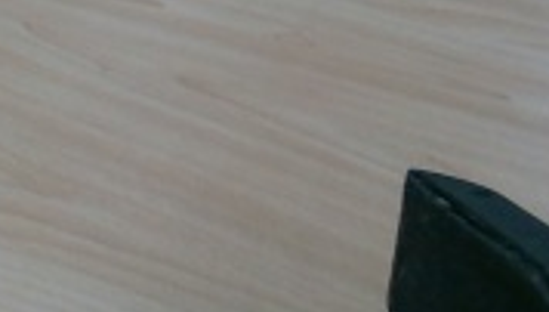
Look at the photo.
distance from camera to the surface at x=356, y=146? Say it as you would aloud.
thirty centimetres

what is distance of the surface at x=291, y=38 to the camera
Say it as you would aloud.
thirty-five centimetres

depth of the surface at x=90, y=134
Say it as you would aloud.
twenty-eight centimetres

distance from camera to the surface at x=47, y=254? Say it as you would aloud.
twenty-four centimetres

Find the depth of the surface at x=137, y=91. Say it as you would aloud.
thirty-one centimetres

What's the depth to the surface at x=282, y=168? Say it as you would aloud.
twenty-nine centimetres

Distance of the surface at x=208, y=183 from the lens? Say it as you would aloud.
twenty-seven centimetres

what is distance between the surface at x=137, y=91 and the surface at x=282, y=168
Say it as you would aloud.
eight centimetres

